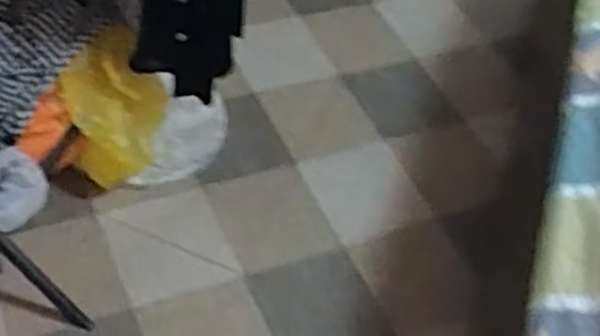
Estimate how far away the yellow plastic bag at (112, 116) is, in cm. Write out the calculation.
Edges: (113, 24), (113, 187)
Actual span ≈ 29.7 cm
Apparent span = 187 − 24 = 163 px
Focal length ≈ 810 px
Distance from the camera = focal length × actual span / apparent span = 810 × 29.7 / 163 = 147.6 cm
